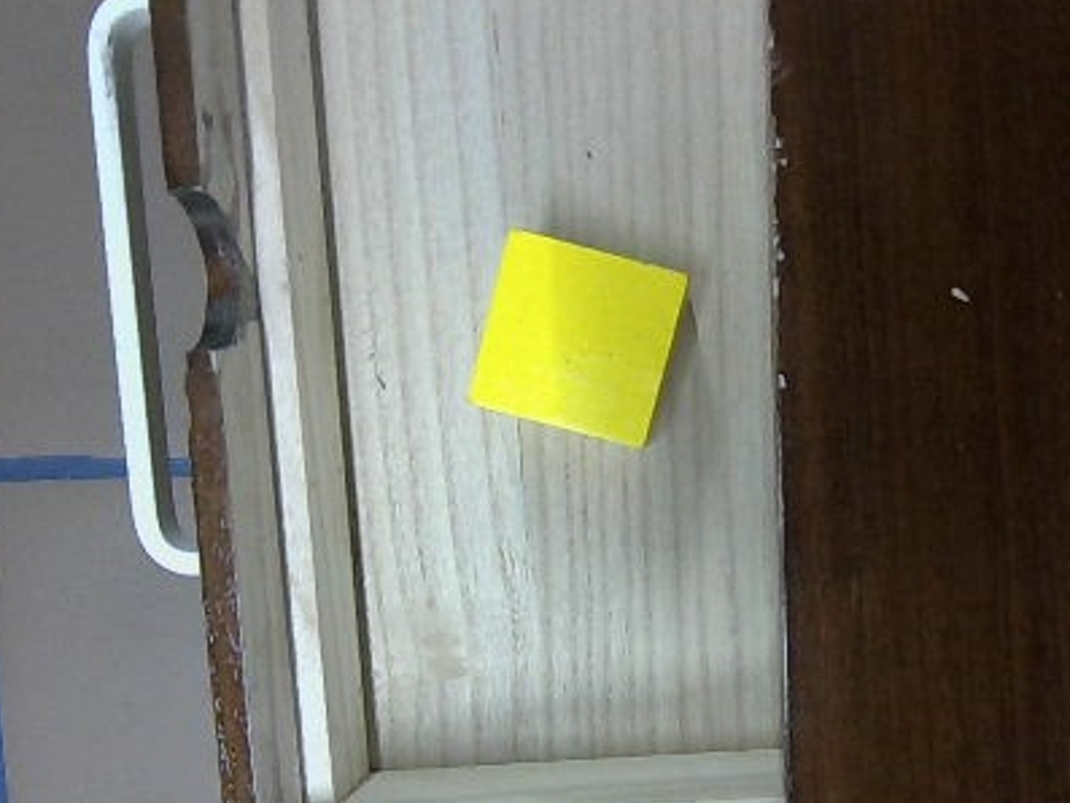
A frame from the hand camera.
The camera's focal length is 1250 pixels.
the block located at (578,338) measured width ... 5.0 centimetres
